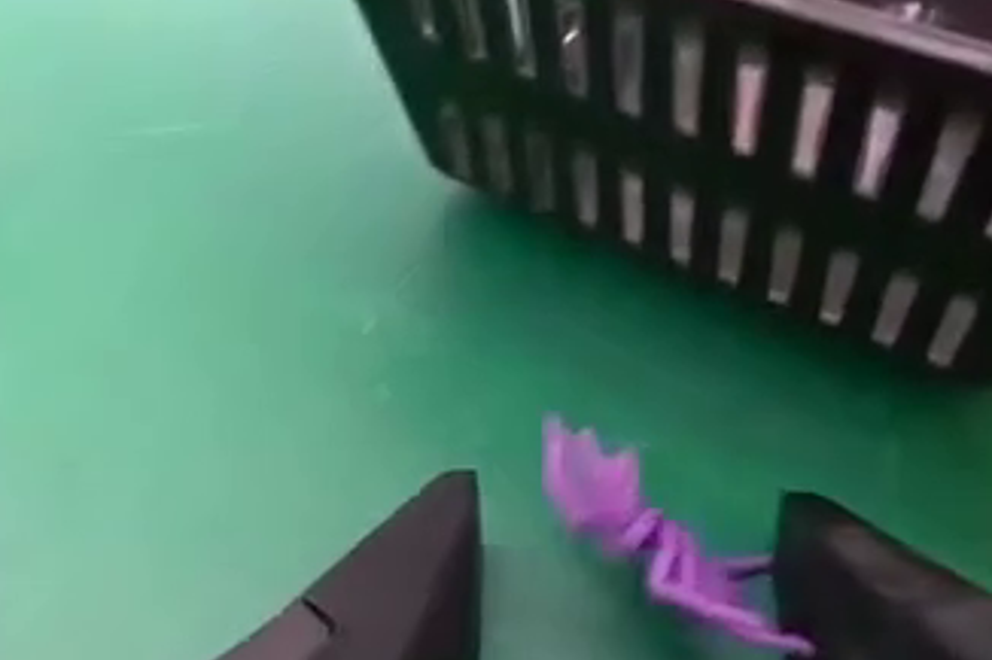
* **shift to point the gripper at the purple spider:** Left 0.000 m / down 0.002 m.
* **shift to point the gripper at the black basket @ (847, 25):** Right 0.014 m / up 0.053 m.
